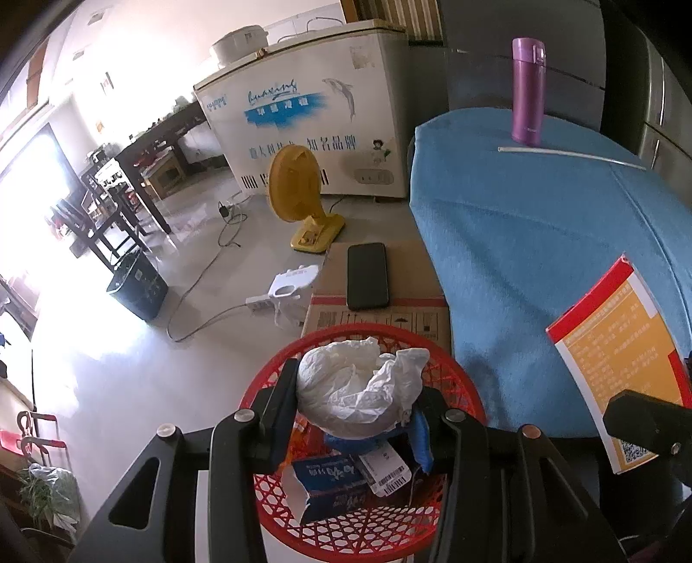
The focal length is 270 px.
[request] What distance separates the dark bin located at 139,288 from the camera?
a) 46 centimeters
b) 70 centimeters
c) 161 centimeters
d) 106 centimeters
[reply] d
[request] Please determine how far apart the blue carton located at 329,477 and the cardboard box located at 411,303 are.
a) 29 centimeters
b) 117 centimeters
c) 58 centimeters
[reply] a
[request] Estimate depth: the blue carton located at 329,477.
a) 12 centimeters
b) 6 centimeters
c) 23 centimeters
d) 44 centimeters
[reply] c
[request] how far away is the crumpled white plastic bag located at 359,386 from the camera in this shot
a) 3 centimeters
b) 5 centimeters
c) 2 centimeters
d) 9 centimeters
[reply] d
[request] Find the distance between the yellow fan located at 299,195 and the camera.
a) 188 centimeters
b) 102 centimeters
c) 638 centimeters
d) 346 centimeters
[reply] b
